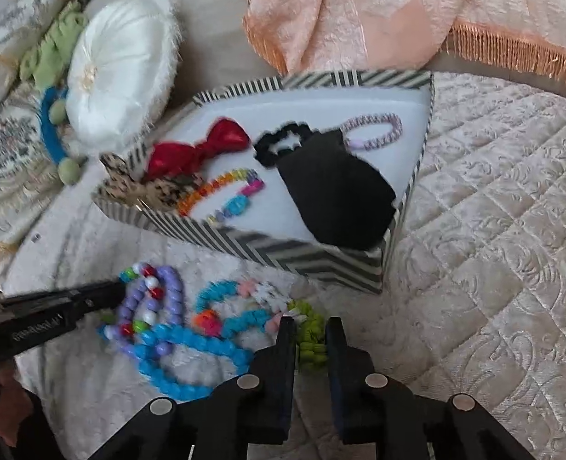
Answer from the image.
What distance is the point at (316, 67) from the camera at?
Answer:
Maybe 15.3 in.
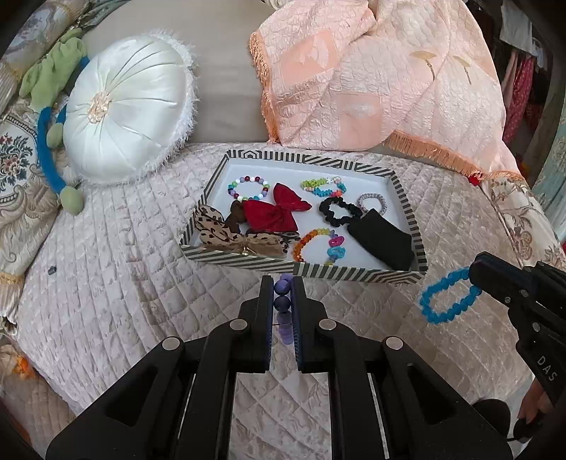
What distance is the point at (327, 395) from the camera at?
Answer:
Maybe 7.0 in.
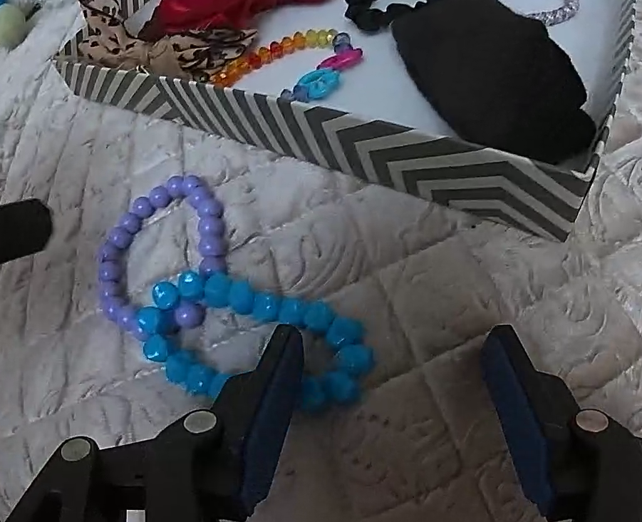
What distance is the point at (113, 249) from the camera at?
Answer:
Maybe 6.9 in.
